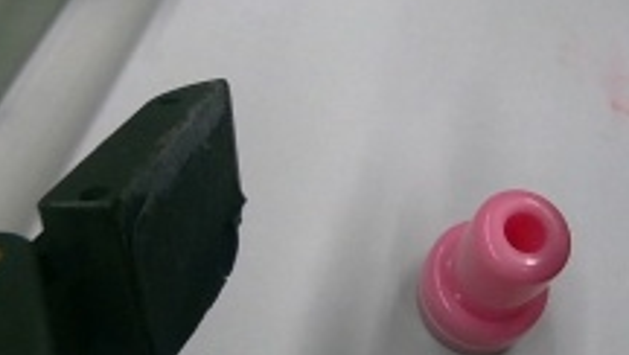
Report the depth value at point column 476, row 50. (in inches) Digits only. 6.8
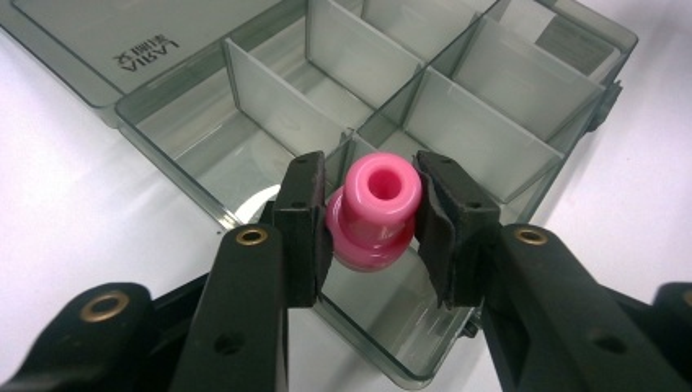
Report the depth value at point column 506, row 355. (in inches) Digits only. 2.7
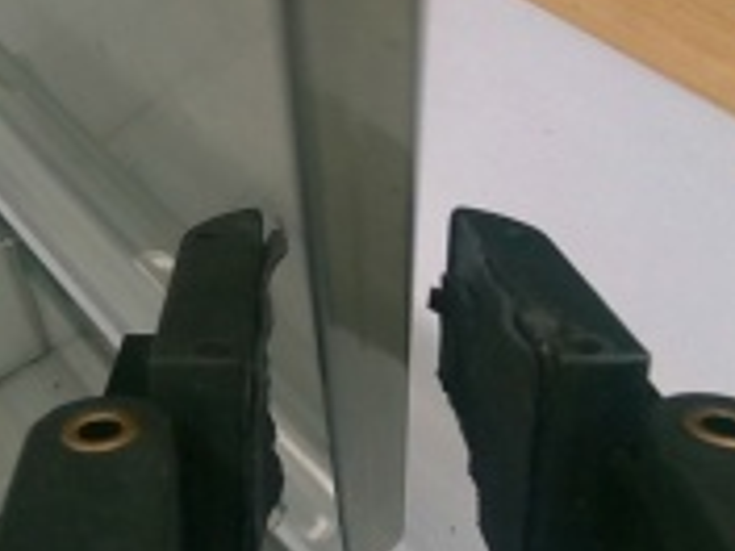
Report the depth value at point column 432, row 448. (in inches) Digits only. 8.4
